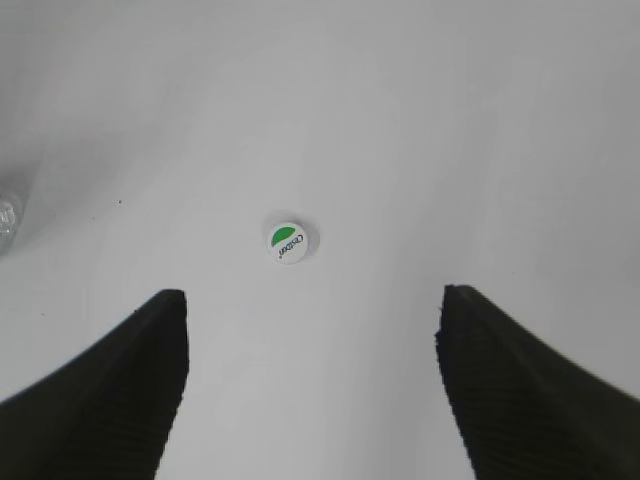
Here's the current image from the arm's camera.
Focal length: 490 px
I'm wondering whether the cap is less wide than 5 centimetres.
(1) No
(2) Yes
(2) Yes
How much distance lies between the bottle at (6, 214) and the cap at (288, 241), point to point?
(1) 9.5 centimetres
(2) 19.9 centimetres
(2) 19.9 centimetres
